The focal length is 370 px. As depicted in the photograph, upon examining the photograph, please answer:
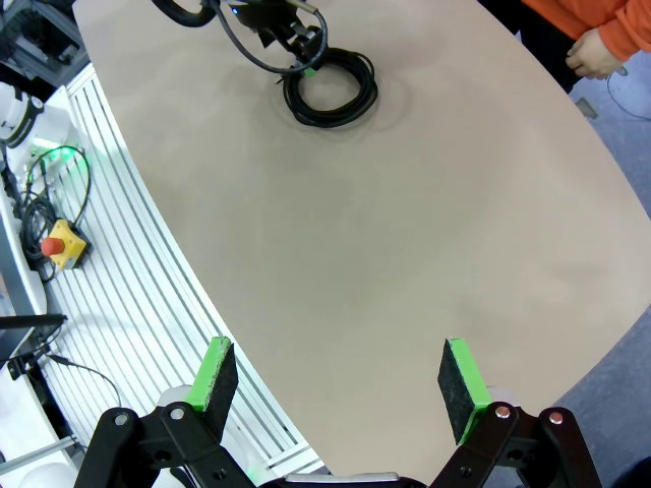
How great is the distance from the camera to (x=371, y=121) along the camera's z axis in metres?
0.469

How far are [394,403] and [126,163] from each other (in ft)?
2.187

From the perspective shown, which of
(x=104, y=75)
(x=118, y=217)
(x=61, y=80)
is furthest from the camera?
(x=61, y=80)

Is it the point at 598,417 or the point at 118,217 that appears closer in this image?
the point at 118,217

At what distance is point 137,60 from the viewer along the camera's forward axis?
0.529 metres

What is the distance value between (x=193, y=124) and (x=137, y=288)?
34.1 cm

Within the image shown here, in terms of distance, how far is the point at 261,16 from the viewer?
34.9 centimetres

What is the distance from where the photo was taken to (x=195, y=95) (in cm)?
50.5

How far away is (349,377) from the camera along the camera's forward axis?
1.459 ft

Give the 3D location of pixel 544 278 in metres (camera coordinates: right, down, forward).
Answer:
(0.283, 0.036, 0.425)

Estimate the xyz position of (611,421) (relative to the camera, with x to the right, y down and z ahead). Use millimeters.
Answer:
(1238, 745, 1139)

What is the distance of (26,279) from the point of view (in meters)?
0.624

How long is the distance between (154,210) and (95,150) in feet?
0.780

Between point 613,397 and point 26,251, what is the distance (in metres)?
2.088

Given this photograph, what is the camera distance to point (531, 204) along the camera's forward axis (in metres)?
0.434

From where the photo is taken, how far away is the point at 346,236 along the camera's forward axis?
460 mm

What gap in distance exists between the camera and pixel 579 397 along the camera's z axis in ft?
3.878

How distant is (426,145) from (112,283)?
0.629 metres

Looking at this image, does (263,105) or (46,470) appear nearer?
(263,105)

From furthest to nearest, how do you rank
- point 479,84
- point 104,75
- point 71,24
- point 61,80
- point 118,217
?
point 61,80, point 71,24, point 118,217, point 104,75, point 479,84

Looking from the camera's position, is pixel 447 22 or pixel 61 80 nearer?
pixel 447 22

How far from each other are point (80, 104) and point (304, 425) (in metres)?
0.864

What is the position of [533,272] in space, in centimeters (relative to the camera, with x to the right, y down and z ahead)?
(26.6, 2.9, 42.7)
